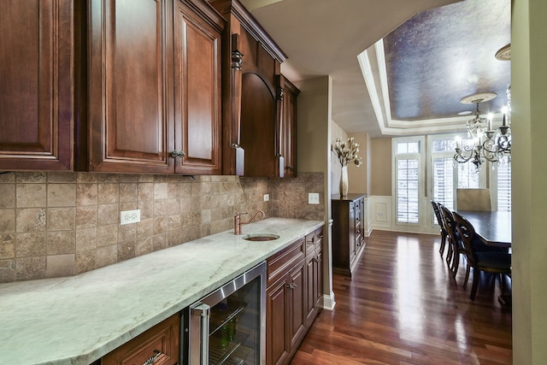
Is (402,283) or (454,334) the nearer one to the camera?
(454,334)

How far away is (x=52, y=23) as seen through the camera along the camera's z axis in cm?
93

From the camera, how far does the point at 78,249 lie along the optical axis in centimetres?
120

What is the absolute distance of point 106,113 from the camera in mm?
1021

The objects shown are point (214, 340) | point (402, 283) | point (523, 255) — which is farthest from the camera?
point (402, 283)

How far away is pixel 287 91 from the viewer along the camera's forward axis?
2.71m

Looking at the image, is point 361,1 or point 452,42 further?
point 452,42

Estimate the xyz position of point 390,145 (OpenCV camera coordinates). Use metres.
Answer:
(3.23, -1.02, 6.98)

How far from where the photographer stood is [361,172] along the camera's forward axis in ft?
21.6

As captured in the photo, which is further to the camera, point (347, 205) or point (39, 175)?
point (347, 205)

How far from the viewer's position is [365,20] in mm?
1856

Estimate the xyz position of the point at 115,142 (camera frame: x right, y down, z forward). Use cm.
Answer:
(-66, -17, 106)

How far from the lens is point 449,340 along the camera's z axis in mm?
2248

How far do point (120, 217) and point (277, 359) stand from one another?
1.38m

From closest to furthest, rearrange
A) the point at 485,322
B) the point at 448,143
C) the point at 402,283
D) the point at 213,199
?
1. the point at 213,199
2. the point at 485,322
3. the point at 402,283
4. the point at 448,143

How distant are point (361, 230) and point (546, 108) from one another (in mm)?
4322

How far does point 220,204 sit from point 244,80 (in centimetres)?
109

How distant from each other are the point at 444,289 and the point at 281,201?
2410 mm

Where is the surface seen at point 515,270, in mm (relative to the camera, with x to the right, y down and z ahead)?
(1119, 407, 1165)

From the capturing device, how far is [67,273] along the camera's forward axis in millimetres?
1172

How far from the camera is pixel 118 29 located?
3.51ft

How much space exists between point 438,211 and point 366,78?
2.89 metres

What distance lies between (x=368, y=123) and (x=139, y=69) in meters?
4.92
